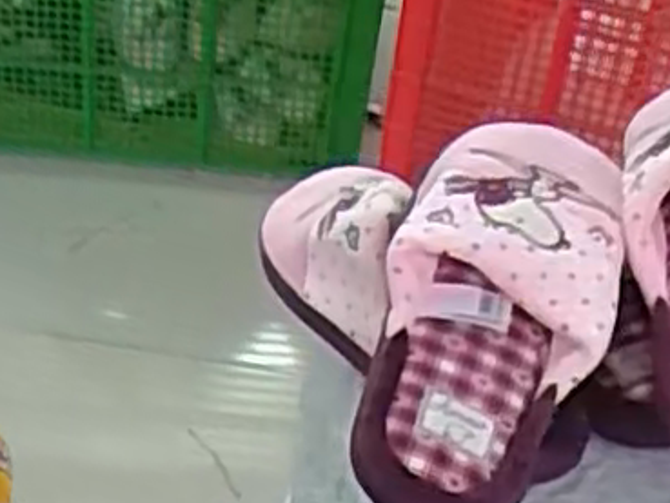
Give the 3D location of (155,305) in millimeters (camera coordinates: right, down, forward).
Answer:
(-218, 66, 1440)

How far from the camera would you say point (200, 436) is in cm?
130.4

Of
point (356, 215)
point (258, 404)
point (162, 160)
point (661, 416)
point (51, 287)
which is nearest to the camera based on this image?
point (661, 416)

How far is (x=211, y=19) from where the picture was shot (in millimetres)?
1576

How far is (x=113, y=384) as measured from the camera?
1.41 m

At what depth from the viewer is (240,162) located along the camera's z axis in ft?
5.55

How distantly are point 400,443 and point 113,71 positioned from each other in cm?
121.2

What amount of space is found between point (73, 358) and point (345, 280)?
88.8 centimetres

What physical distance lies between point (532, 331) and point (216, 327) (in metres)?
0.89

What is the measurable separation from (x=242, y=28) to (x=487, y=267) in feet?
3.62

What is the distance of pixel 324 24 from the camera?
1613 millimetres

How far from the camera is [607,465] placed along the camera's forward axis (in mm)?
587

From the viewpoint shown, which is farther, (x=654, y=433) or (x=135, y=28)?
(x=135, y=28)

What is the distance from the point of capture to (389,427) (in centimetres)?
50.7

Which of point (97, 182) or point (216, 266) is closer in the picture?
point (216, 266)

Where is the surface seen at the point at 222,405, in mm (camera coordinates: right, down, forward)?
(-128, 176, 1353)

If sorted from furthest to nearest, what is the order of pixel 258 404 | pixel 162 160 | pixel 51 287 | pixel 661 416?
pixel 162 160 > pixel 51 287 > pixel 258 404 > pixel 661 416

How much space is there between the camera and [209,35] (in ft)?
5.23

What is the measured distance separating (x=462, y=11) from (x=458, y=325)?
2.964 ft

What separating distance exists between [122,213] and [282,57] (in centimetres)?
31.0

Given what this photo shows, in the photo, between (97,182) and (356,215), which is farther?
(97,182)

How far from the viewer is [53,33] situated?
1.59m

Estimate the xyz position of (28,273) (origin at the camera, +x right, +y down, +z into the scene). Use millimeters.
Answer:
(-404, 29, 1545)
